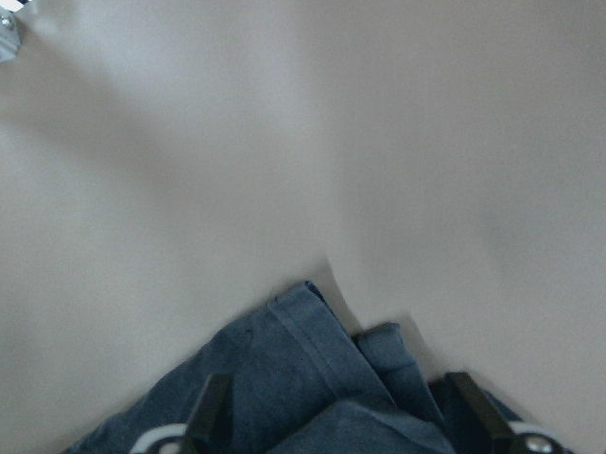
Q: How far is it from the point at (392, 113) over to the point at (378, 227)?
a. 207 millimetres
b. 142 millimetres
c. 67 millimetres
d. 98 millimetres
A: c. 67 millimetres
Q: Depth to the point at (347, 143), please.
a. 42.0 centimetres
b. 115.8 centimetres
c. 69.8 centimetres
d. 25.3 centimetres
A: d. 25.3 centimetres
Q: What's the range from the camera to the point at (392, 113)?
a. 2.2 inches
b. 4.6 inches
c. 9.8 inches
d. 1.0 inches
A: c. 9.8 inches
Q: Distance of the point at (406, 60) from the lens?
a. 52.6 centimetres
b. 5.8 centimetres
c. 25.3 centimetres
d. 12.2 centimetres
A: c. 25.3 centimetres
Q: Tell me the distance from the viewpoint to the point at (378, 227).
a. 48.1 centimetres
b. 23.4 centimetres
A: b. 23.4 centimetres
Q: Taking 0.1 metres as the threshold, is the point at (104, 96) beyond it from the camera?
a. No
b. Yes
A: b. Yes
